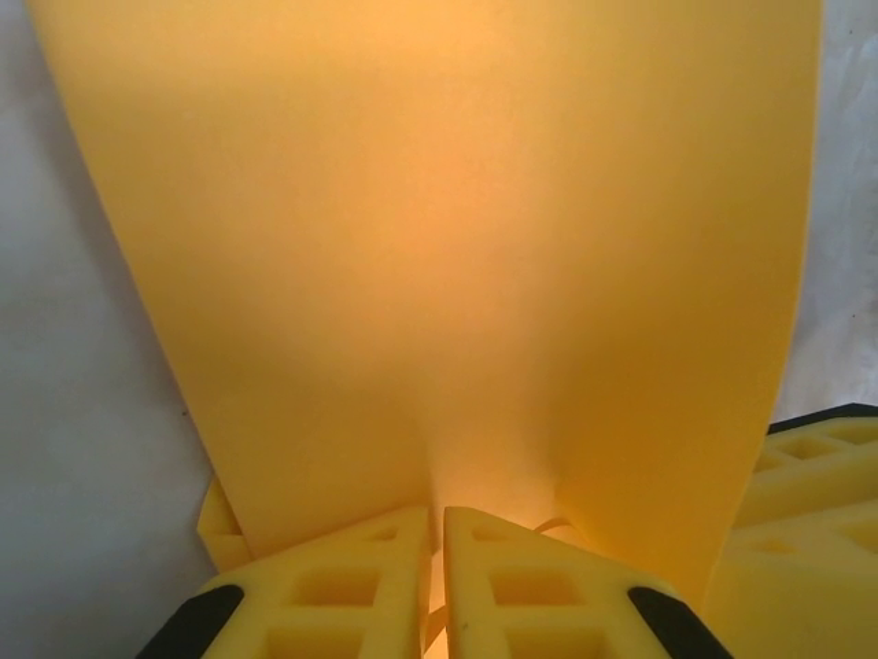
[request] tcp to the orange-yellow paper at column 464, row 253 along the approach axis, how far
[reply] 11 mm
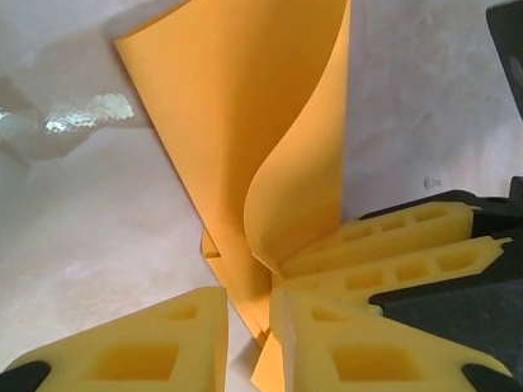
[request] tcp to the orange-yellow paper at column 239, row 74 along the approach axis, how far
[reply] 64 mm
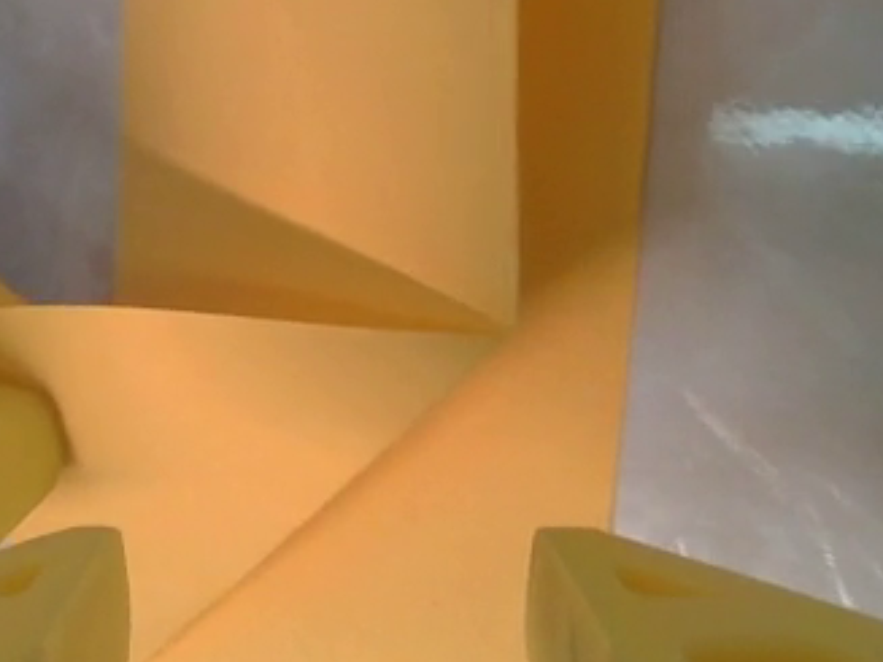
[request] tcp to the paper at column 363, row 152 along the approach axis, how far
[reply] 66 mm
